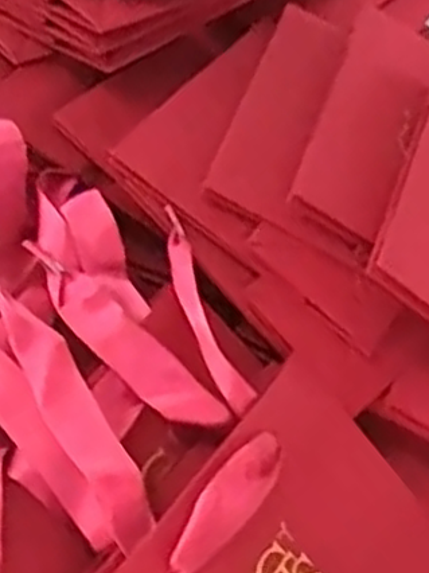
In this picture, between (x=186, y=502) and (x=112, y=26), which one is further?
(x=112, y=26)

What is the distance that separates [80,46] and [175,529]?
234 millimetres

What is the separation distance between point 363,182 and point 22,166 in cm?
14.7

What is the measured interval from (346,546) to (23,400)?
5.08 inches

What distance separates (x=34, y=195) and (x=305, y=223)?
115 mm

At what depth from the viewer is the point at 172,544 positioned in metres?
0.290

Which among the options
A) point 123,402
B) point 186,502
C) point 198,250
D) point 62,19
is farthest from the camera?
point 62,19

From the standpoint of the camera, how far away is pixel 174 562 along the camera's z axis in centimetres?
28.8

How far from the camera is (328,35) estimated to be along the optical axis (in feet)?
1.469

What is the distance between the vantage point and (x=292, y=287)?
1.256 ft

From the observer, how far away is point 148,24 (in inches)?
16.92

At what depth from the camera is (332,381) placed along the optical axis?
375 millimetres

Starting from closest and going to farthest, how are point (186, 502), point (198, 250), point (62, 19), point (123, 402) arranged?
point (186, 502), point (123, 402), point (198, 250), point (62, 19)

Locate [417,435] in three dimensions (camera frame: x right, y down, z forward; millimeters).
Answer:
(85, 62, 387)

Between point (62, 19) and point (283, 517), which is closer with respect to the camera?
point (283, 517)

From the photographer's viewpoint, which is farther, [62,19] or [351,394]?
[62,19]

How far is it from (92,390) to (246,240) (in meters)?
0.097

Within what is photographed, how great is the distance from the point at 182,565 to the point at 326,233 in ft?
0.528

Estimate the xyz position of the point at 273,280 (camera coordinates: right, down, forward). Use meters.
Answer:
(0.024, -0.002, 0.382)

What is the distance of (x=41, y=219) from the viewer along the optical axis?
369 mm

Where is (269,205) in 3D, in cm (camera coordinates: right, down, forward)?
(2.3, -3.4, 39.0)

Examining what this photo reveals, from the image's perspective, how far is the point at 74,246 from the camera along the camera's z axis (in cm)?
37.1

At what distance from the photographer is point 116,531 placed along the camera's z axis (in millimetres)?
301
